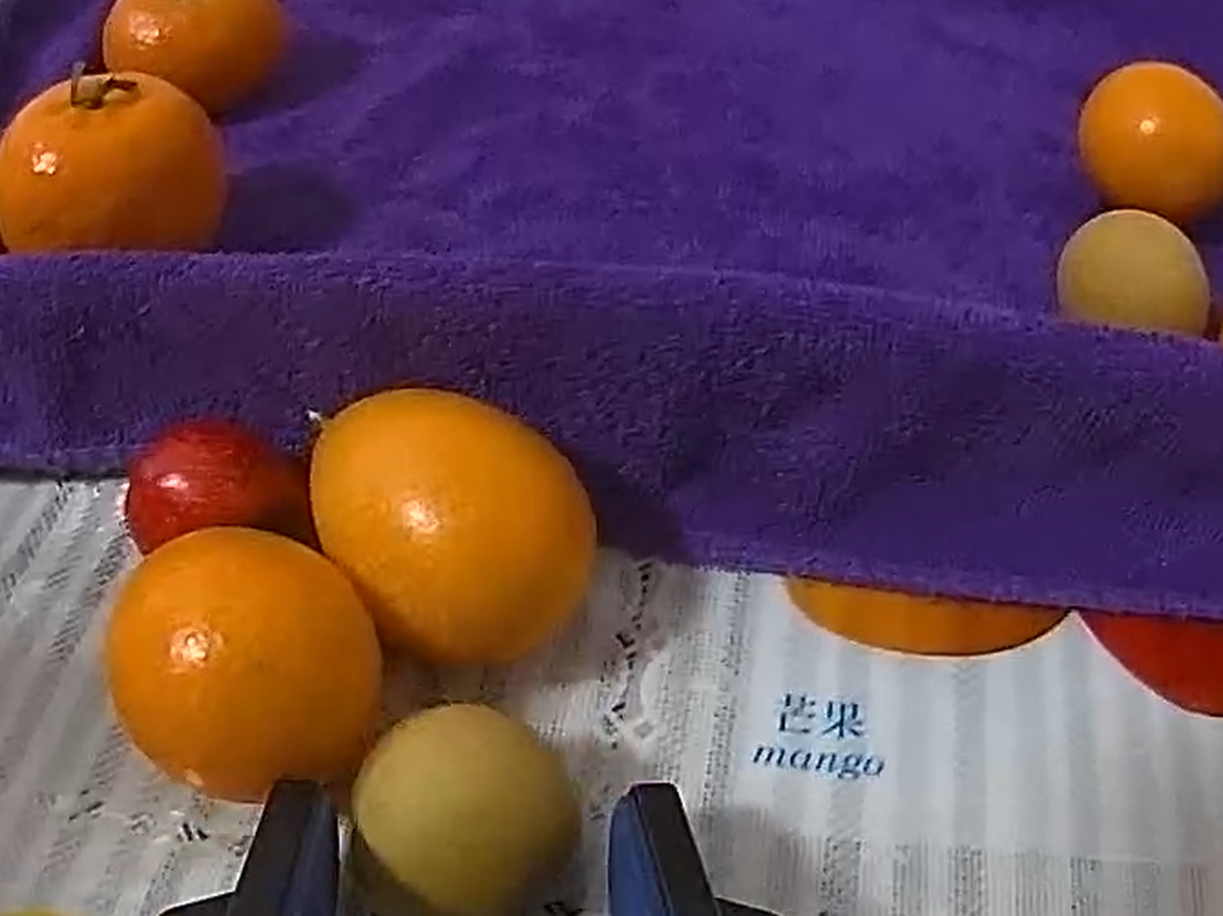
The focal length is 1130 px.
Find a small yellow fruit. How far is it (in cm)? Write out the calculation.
Position in the image: (462, 818)
Endpoints: (366, 757), (546, 888)
Span in the image = √((546 − 366)² + (888 − 757)²) = 223 px
Real span ≈ 2.4 cm
Depth = focal length × real span ÷ span in the image = 1130 × 2.4 ÷ 223 = 12.2 cm
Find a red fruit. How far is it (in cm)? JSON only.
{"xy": [210, 480], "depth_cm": 14.7}
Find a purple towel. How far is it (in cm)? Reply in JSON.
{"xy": [690, 148], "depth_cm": 21.6}
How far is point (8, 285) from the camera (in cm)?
15.5
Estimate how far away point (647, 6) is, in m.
0.264
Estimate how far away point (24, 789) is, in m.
0.141
